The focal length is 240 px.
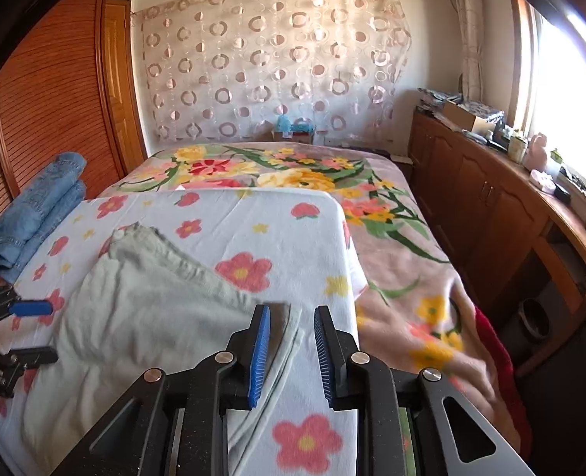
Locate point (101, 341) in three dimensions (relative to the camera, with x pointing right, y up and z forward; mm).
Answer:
(-131, -68, 122)

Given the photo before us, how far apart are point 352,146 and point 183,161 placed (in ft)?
4.461

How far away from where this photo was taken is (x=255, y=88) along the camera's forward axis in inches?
66.97

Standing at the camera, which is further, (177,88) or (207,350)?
(177,88)

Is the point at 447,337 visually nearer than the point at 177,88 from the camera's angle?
Yes

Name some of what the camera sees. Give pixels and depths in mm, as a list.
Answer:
- pants [138, 317]: 139 mm
- pink floral bedspread [390, 240]: 608 mm

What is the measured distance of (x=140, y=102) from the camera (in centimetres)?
168.8

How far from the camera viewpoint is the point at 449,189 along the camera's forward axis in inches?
52.87

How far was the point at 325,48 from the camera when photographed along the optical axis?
149.2 cm

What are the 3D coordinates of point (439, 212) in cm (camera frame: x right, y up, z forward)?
(97.4, 18.4, 146.1)

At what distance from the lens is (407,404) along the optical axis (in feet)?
0.197

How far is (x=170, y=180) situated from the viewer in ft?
3.007

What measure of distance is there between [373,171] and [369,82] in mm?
1135

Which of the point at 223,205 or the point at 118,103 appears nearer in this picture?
the point at 223,205

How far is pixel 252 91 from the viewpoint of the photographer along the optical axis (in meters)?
1.720

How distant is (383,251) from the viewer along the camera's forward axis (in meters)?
0.570

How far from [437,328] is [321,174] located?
73.7 cm

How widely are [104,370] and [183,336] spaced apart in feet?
0.212
